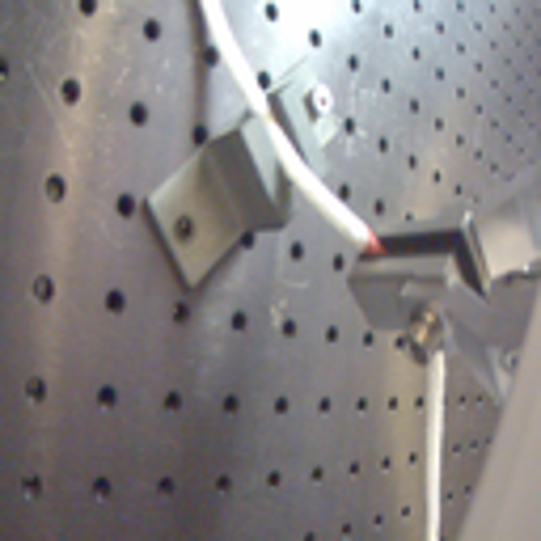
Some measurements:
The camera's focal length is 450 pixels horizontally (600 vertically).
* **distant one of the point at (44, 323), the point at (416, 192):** the point at (416, 192)
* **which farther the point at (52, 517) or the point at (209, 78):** the point at (209, 78)
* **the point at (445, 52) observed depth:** 260 mm
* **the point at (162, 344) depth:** 157 mm
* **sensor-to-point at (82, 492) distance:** 139 mm
